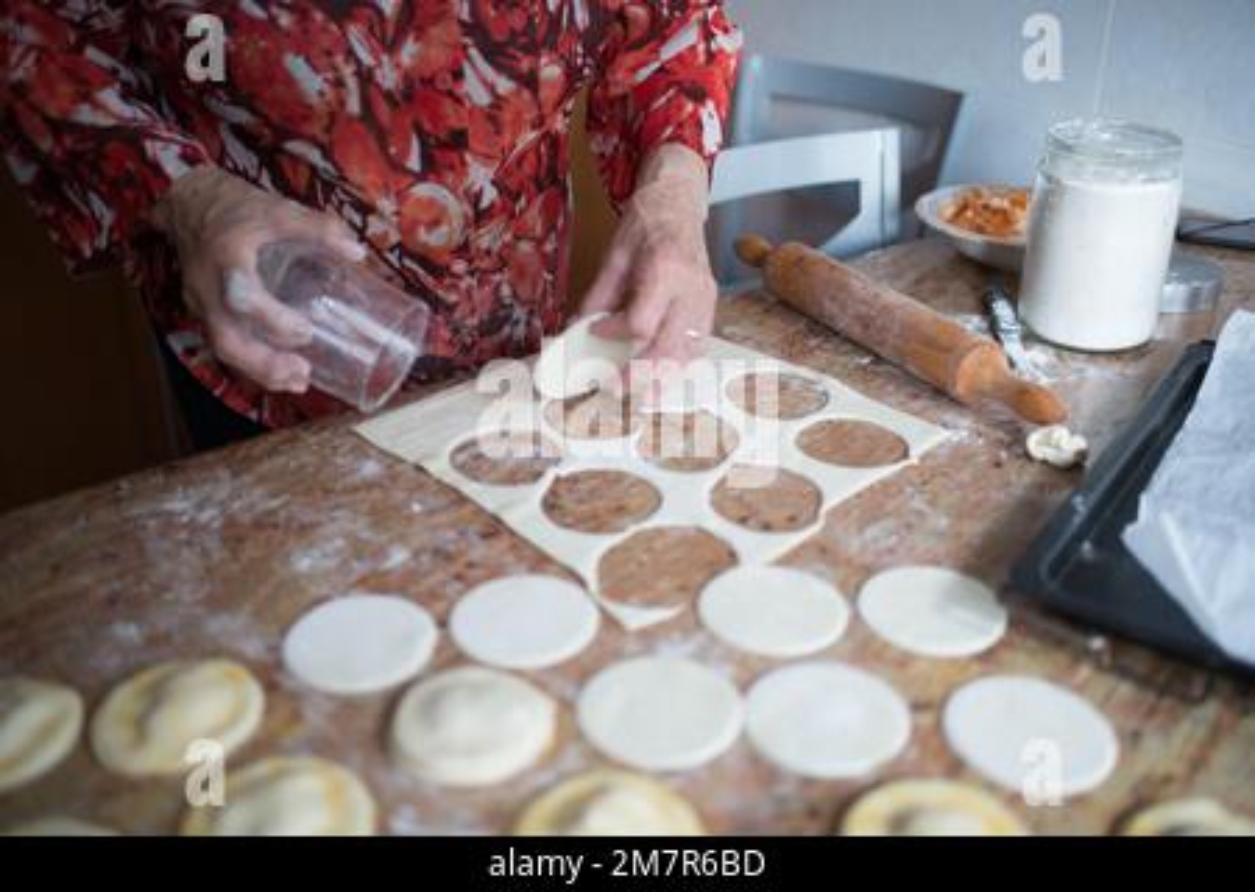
The glass jar near (1100, 232) less wide than 9 inches? Answer: Yes
Wider than 3.7 inches? I mean the wooden rolling pin near (899, 327). Answer: No
Measure the width of the clear glass cup near (347, 321) from the image. [inches] A rough figure will do. Just the number. Answer: 3
How long is it, the uncooked dumpling near (288, 801), in inches? A rough figure will do. Just the number. Answer: 4
